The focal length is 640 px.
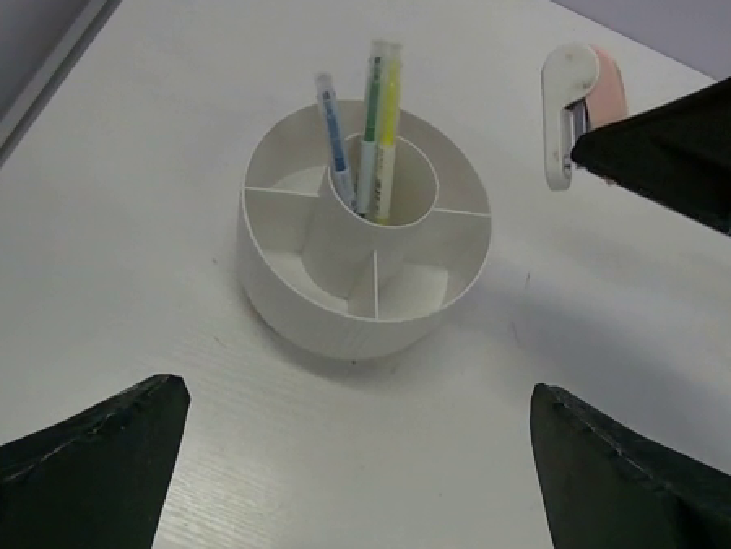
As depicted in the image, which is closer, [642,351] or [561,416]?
[561,416]

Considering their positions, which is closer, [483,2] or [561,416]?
[561,416]

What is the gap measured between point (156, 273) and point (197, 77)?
167mm

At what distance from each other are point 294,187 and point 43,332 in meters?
0.177

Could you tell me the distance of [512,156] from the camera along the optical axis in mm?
538

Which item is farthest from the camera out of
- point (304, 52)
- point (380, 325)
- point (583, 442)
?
point (304, 52)

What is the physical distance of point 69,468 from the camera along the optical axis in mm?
96

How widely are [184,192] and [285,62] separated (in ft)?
0.482

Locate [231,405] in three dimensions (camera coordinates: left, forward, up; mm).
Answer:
(83, 394, -82)

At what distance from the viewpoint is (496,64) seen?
581mm

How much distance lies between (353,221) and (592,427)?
0.243 m

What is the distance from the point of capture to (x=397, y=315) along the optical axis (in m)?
0.417

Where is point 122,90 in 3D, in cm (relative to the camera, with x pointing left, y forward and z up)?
(17.6, 47.5, 13.3)

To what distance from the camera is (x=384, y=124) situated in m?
0.351

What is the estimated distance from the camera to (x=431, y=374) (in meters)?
0.435

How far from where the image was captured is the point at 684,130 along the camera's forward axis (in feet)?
0.877

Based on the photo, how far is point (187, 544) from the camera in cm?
35.4

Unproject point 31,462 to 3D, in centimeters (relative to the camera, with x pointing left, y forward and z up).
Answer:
(4.8, 9.1, -2.7)

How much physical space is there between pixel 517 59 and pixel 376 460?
390mm

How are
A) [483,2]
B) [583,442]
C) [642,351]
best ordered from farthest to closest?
1. [483,2]
2. [642,351]
3. [583,442]

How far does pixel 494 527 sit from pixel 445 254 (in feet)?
0.586

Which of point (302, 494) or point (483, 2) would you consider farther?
point (483, 2)

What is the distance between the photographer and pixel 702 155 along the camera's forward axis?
0.260 meters
